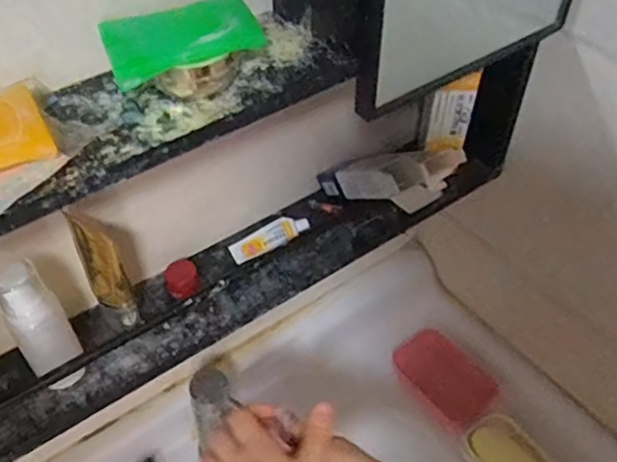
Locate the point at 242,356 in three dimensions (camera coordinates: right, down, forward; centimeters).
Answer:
(-8.9, 16.6, 79.2)

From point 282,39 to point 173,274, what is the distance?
0.822ft

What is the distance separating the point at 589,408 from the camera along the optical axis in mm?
786

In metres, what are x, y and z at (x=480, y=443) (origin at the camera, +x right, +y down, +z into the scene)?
(0.218, 0.271, 0.792)

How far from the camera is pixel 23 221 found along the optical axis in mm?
348

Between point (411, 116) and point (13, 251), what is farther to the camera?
point (411, 116)

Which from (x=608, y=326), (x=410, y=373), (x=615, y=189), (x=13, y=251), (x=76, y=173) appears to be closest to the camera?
(x=76, y=173)

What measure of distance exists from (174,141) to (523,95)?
15.94 inches

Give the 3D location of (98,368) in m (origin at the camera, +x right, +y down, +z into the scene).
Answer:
(-0.191, 0.125, 0.533)

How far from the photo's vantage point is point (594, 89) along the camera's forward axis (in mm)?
579

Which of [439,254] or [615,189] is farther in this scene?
[439,254]

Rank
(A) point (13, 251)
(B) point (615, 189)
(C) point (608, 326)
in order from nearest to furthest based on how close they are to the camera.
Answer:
(A) point (13, 251) < (B) point (615, 189) < (C) point (608, 326)

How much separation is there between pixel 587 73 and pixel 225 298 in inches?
15.82

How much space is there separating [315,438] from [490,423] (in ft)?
1.399

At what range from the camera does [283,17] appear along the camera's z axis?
0.490 metres

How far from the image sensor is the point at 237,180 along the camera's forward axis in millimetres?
642

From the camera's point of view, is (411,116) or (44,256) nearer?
(44,256)

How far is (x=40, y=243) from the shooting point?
0.500 m

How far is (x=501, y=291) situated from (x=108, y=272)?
0.546 meters

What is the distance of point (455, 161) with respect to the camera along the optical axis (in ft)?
1.948

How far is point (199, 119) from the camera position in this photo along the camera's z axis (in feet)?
1.324

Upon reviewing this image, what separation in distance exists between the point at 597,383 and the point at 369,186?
0.405 m

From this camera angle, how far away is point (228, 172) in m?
0.633
